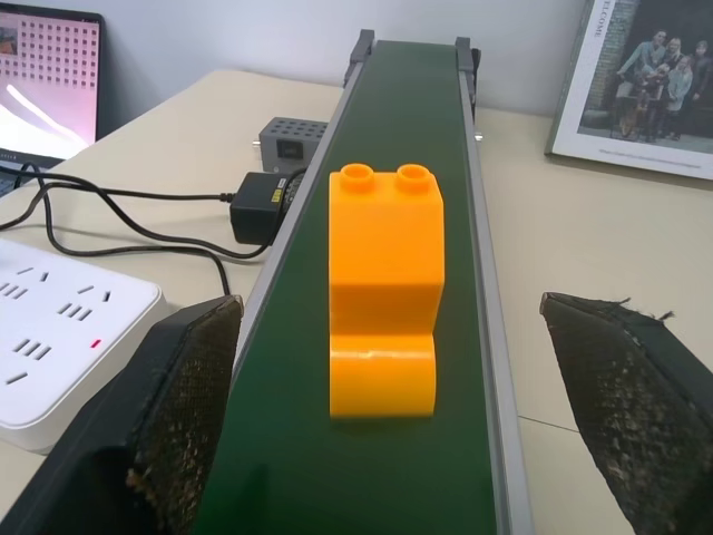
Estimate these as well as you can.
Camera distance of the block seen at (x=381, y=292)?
Approximately 10.8 cm.
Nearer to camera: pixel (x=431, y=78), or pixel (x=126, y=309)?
Pixel (x=126, y=309).
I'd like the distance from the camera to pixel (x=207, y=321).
Approximately 8.0 cm.
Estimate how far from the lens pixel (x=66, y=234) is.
Approximately 31.9 cm.
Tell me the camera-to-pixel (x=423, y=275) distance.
Approximately 10.6 cm.
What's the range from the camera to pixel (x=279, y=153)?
Approximately 38.5 cm.
